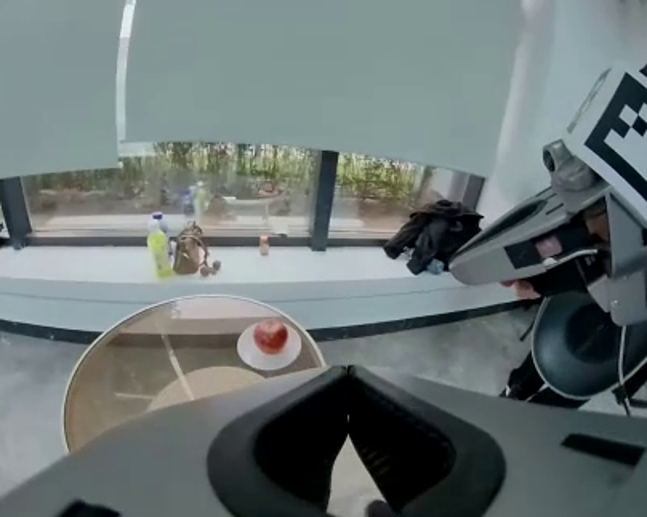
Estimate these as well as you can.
depth from camera for the apple seen at (271,333)
Roughly is fine.

roughly 58 centimeters

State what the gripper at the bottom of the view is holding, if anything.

Nothing

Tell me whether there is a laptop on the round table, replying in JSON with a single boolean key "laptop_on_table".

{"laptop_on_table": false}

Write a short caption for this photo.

Robot gripper near a round glass table by a window

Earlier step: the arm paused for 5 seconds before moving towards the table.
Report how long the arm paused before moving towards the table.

The arm paused for 5 seconds.

